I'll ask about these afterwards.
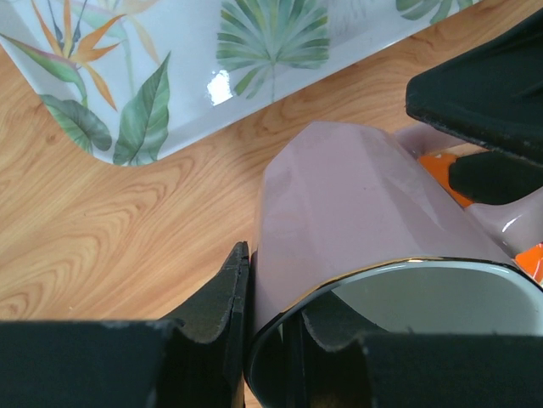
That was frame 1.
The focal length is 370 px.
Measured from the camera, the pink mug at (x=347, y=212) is 0.098 metres away.
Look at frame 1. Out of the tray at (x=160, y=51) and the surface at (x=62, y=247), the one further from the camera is the surface at (x=62, y=247).
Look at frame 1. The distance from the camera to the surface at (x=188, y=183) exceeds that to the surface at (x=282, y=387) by 0.164 metres.
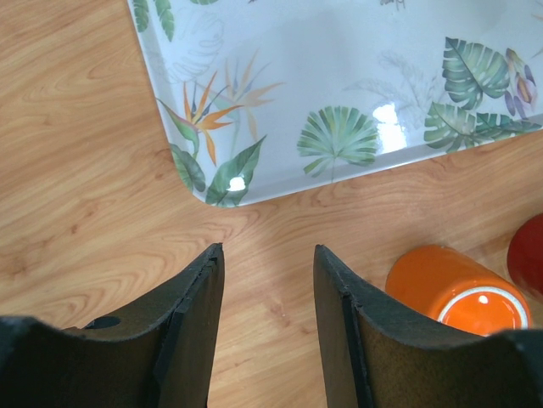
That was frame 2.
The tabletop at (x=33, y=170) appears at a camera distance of 0.335 metres.
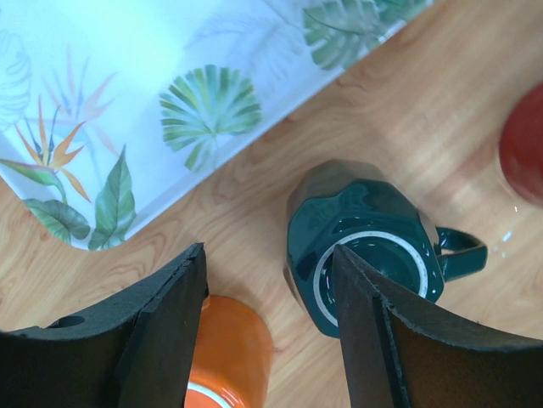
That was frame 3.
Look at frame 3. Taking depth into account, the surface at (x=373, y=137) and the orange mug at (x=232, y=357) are 0.168 metres apart.
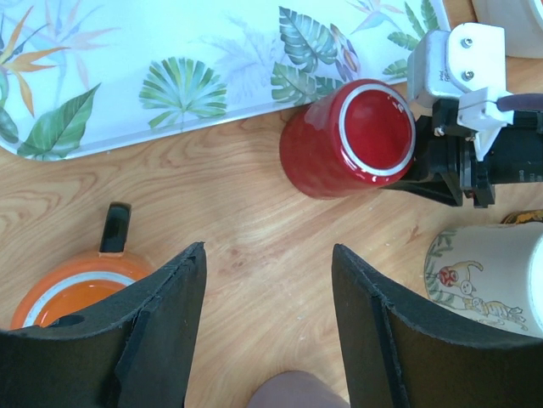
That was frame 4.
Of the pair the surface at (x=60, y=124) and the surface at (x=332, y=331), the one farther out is the surface at (x=332, y=331).
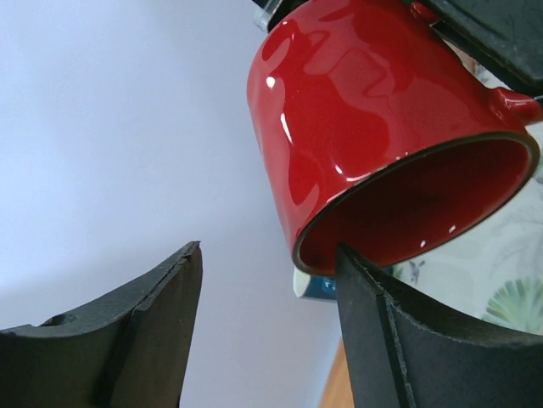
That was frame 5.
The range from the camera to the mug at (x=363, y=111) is 0.110 metres.
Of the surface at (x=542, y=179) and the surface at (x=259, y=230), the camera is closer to the surface at (x=542, y=179).
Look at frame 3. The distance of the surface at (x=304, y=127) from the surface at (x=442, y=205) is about 0.109 metres.
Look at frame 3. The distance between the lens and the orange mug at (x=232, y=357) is 0.223 metres.
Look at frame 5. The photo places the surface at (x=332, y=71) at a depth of 0.118 metres.
